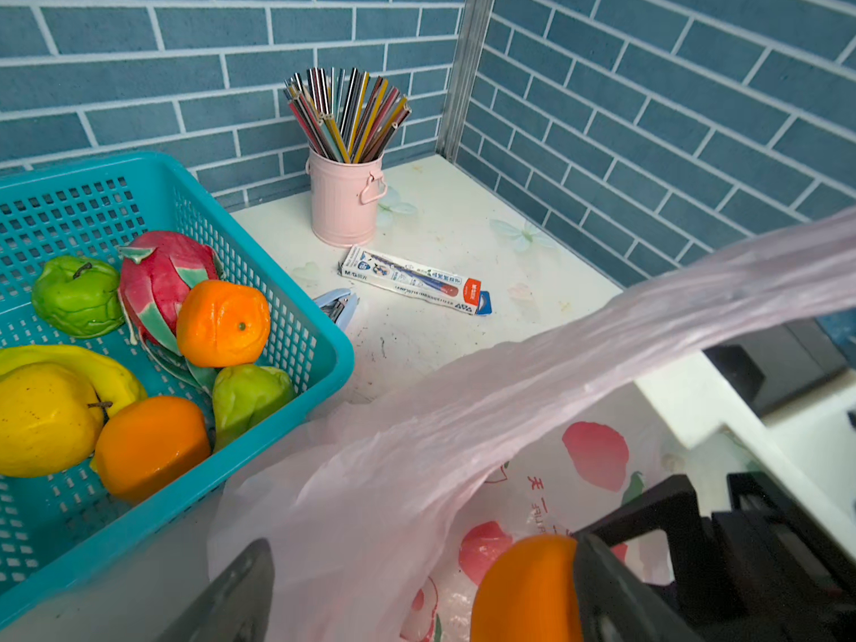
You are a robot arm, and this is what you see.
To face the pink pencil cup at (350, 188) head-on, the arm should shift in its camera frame up.
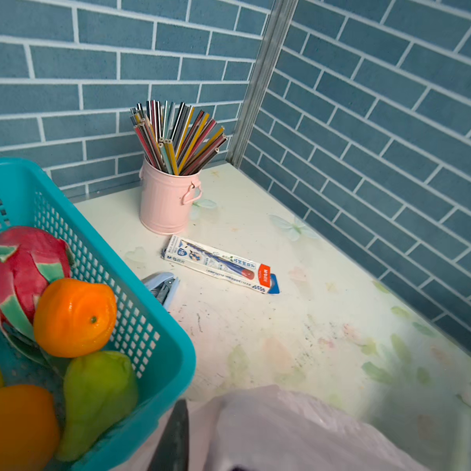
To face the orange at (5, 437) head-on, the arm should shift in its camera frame down.
